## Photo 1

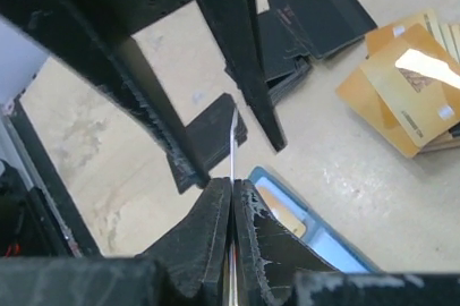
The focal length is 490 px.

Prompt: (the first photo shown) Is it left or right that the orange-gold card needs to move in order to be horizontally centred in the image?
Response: left

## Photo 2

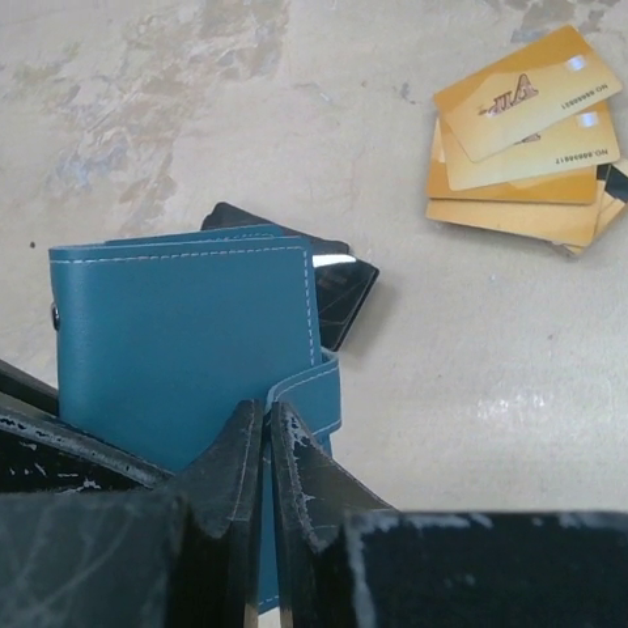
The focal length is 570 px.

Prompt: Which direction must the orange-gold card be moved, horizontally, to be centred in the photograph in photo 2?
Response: left

